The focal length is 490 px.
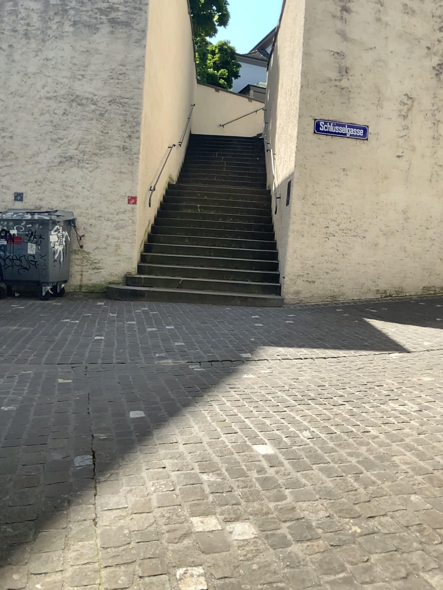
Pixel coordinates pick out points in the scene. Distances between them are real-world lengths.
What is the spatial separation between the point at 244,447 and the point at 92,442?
74 centimetres

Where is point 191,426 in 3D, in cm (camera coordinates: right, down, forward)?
(-17, 72, 264)

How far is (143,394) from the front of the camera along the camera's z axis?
3199mm

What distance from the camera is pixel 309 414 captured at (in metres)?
2.90

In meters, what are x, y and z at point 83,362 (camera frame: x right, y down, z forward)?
(-1.14, 0.56, 4.01)

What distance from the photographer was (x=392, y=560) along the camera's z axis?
161 cm

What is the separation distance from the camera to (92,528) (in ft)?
5.49

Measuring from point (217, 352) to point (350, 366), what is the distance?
47.8 inches

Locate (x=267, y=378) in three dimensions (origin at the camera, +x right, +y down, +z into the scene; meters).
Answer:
(0.34, 0.64, 3.71)

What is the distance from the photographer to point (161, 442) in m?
2.40

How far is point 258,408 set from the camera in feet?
9.84

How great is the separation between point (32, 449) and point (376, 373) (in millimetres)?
2641

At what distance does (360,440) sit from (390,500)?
1.88 feet

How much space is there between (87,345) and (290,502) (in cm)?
312

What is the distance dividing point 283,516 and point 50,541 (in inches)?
32.2

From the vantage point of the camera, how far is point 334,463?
2.26 m

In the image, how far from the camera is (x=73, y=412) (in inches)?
109

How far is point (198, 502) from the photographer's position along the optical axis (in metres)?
1.87
